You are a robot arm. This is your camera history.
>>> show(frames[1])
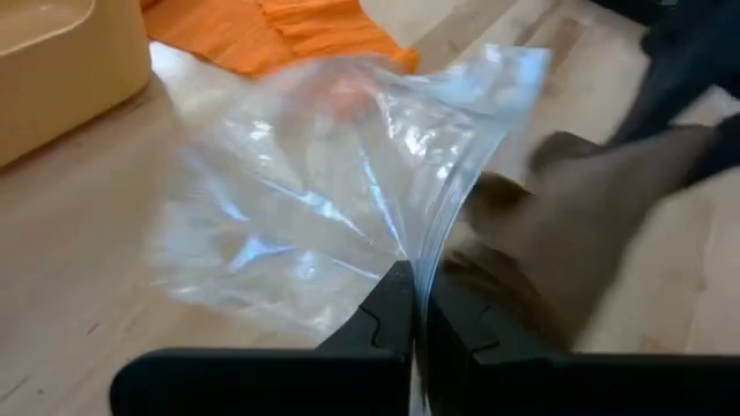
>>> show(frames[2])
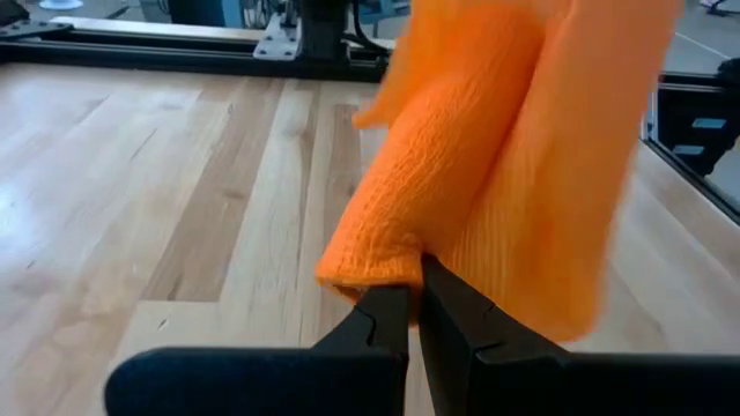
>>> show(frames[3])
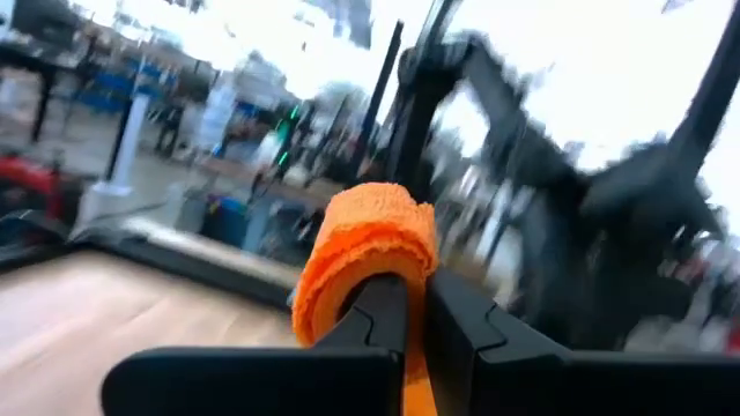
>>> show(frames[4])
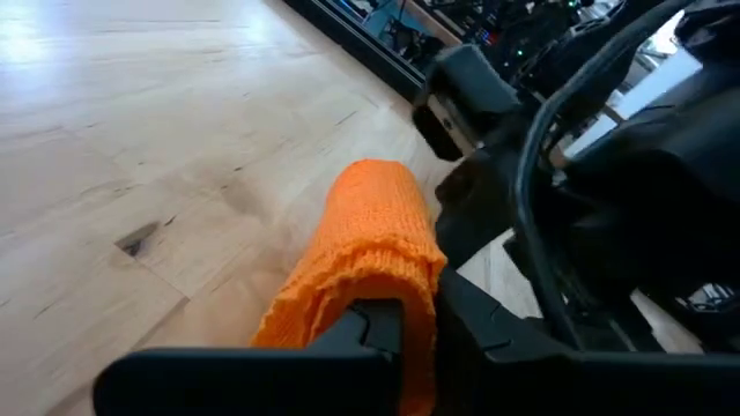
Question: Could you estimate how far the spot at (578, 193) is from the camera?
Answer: 15cm

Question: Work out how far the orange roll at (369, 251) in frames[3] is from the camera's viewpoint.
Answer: 9cm

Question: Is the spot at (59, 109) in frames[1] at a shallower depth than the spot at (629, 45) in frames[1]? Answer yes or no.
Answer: yes

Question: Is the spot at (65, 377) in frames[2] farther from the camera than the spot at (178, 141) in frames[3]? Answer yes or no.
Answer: no

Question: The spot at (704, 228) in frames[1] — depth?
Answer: 31cm

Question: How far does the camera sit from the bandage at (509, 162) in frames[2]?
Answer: 12cm

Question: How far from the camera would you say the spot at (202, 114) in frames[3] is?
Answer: 393cm

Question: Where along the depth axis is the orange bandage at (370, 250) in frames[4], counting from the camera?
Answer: 8cm

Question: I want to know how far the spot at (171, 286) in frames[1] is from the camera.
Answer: 23cm

